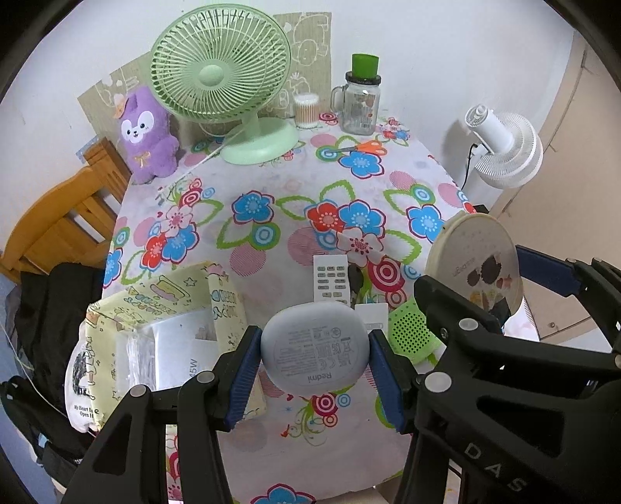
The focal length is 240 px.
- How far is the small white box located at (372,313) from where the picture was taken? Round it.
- 0.26 m.
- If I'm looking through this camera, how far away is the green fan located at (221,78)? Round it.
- 0.23 m.
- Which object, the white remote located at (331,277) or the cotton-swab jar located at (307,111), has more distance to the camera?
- The cotton-swab jar.
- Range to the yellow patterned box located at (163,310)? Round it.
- 0.26 m.
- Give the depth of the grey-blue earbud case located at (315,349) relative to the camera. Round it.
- 0.10 m.
